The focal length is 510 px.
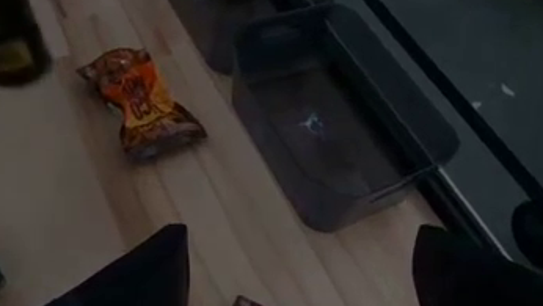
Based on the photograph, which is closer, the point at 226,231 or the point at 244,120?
the point at 226,231

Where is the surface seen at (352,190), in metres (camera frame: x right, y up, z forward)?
(0.076, -0.036, 0.487)

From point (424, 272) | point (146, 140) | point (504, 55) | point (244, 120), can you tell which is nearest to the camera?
point (424, 272)

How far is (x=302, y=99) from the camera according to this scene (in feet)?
1.77

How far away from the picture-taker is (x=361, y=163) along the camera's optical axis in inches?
19.98

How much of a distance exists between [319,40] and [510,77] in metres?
1.65

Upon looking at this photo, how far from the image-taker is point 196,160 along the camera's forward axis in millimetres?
471

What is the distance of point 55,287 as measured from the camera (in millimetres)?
382

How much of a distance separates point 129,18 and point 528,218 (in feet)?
4.53

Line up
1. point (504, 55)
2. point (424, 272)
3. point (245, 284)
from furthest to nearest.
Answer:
point (504, 55) → point (245, 284) → point (424, 272)

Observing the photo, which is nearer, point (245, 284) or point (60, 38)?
point (245, 284)

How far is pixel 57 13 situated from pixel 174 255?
521 millimetres

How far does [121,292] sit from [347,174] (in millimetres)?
435

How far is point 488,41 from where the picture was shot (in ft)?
6.71

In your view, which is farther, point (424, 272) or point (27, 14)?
point (27, 14)

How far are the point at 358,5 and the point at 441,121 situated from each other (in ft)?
5.53

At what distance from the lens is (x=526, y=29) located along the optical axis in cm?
214.7

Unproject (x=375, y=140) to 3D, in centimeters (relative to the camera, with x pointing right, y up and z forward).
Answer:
(10.6, 1.3, 52.4)

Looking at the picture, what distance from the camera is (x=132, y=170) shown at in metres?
0.45

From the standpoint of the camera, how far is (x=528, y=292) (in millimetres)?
75

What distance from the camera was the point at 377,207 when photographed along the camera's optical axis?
0.46m

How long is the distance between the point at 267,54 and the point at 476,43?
174.6cm

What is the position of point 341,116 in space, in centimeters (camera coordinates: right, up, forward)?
(7.2, 3.7, 53.7)
